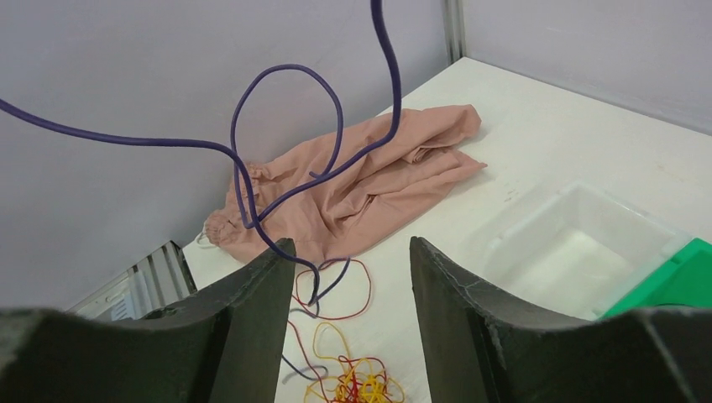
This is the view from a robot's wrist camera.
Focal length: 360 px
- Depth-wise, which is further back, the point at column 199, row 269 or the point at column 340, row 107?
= point at column 340, row 107
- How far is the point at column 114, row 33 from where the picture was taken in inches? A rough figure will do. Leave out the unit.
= 19
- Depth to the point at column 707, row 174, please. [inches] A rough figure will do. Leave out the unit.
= 18
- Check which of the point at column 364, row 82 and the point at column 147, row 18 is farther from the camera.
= point at column 364, row 82
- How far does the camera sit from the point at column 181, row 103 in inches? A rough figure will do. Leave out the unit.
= 22
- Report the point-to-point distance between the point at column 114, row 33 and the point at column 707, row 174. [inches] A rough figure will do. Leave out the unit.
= 31
